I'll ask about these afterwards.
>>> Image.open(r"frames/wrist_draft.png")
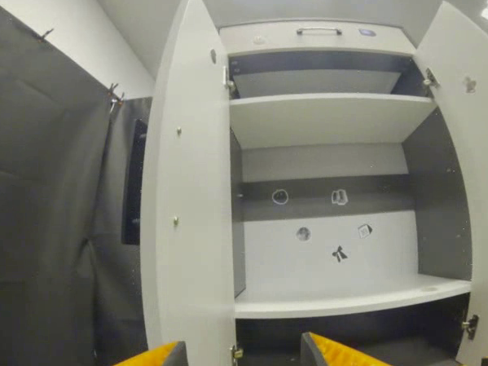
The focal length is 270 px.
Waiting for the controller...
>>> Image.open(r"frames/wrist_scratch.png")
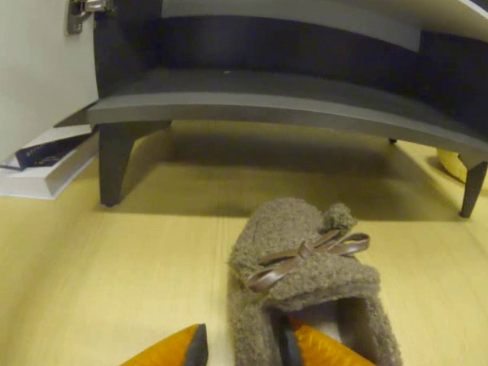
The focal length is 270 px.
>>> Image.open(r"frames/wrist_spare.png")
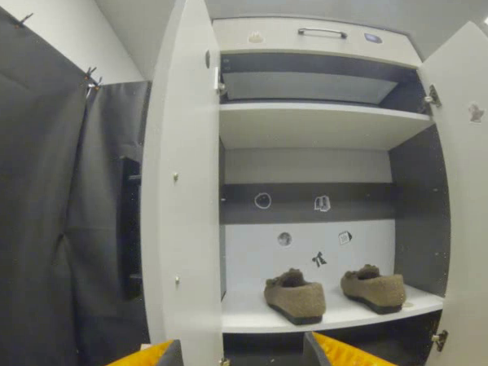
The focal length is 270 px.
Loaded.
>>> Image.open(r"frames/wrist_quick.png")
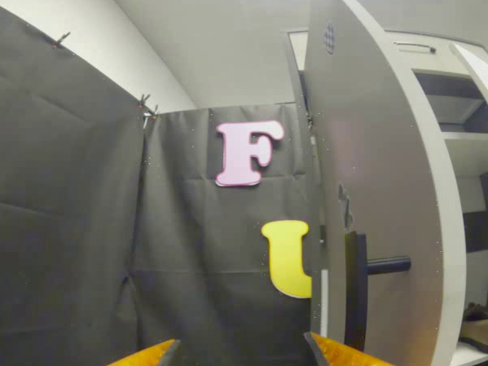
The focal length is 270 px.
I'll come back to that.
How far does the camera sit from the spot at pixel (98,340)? 59.9 cm.
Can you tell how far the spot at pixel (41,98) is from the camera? 58.6 cm.
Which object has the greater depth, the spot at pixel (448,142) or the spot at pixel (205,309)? The spot at pixel (205,309).
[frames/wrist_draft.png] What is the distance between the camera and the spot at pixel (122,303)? 90.5 cm.
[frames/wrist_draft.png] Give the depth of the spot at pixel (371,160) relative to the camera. 70.2 cm.
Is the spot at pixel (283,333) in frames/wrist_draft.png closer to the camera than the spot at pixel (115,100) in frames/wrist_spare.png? Yes.
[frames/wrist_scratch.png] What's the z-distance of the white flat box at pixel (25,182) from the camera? 23.1 cm.
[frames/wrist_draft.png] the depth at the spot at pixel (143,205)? 19.0 cm.
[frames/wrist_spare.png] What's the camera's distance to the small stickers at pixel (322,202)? 69.0 cm.
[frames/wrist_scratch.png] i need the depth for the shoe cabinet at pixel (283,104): 17.2 cm.
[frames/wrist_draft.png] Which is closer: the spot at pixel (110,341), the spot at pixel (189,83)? The spot at pixel (189,83).
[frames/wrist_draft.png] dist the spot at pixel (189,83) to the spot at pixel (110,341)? 119.7 cm.
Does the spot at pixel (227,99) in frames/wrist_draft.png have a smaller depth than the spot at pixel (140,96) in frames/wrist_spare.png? Yes.
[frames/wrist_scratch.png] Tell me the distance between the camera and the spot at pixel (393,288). 17.0 cm.
